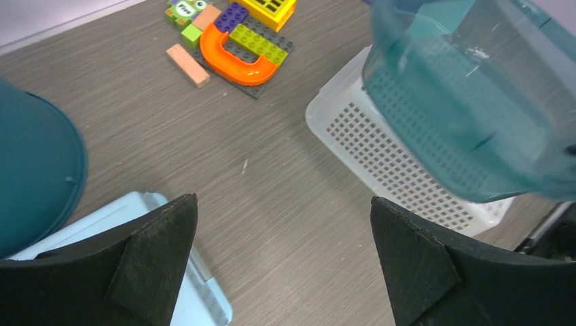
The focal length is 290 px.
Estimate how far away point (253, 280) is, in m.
0.410
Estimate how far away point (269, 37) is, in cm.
50.2
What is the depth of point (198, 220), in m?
0.416
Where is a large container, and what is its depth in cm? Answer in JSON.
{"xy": [43, 152], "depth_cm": 32.9}
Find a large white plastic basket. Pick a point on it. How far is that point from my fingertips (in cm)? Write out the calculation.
Where the fingertips would meet: pixel (282, 200), depth ≈ 14.9 cm
Large white plastic basket: pixel (344, 120), depth ≈ 43.5 cm
Forward = object depth - fingertip depth = 43.5 - 14.9 = 28.6 cm
Right of the fingertips ≈ 8.7 cm
Down from the fingertips ≈ -8.4 cm
Total distance = sqrt(forward^2 + right^2 + down^2) = sqrt(28.6^2 + 8.7^2 + (-8.4)^2) = 31.1 cm
